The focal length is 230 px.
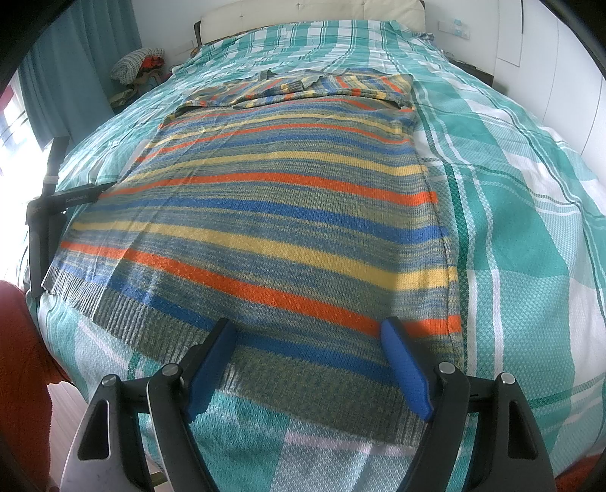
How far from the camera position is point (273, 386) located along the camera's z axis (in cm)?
9.0

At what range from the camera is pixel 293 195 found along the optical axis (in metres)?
0.140

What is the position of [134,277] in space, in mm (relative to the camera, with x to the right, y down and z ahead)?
(-109, 12, 120)

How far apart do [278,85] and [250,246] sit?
0.315 m

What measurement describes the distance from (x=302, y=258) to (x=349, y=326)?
4.1 centimetres

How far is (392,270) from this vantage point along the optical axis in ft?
0.384

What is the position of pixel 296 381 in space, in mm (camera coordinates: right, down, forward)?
(-4, 52, 91)

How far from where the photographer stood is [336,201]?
135 mm

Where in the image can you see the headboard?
[303, 14]

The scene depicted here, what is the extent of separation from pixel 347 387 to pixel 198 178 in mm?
178

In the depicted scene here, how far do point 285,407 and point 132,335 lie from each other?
0.303ft

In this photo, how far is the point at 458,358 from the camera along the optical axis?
8.4 cm

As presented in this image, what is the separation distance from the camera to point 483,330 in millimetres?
87

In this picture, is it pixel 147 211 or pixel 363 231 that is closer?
pixel 363 231

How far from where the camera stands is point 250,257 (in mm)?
121

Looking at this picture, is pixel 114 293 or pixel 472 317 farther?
pixel 114 293

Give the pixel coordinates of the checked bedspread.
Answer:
(530, 211)

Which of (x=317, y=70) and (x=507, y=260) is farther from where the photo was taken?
(x=317, y=70)

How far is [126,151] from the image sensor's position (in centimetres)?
27.6

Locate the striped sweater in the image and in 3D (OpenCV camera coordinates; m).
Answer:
[287,211], at (-0.011, -0.027, 0.134)
